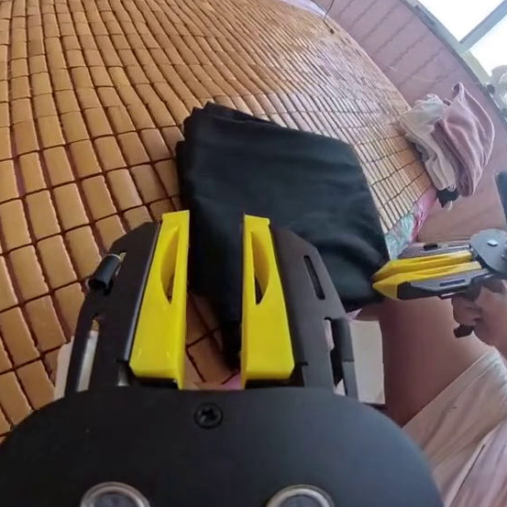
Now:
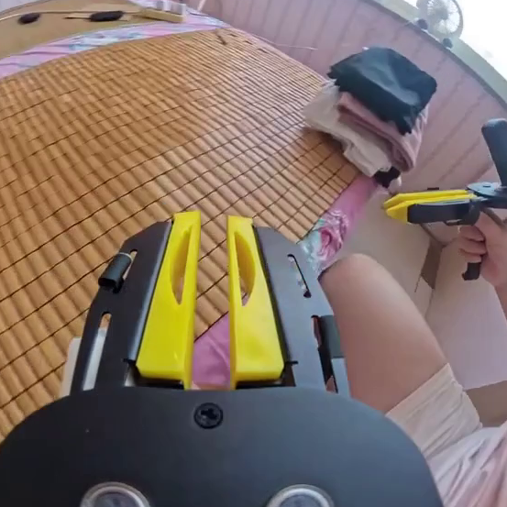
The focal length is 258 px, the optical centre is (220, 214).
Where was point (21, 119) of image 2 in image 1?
[158, 2]
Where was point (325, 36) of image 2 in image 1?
[403, 63]
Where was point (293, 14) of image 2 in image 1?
[381, 32]
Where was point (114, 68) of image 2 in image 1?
[247, 4]
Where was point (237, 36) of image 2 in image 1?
[339, 30]
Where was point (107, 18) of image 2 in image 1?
out of view
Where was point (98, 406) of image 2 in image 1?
on the gripper
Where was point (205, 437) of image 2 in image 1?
on the gripper
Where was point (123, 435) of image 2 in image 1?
on the gripper
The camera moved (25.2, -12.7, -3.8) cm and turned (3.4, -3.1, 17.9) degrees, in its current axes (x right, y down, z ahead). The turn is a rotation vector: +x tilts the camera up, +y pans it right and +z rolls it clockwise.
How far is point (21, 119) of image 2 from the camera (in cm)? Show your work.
Match in image 1: (158, 2)
Lens distortion: too large to triangulate
Depth ≈ 49.0 cm
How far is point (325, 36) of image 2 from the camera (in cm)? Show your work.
Match in image 1: (403, 63)
Lens distortion: too large to triangulate
Depth ≈ 126.8 cm
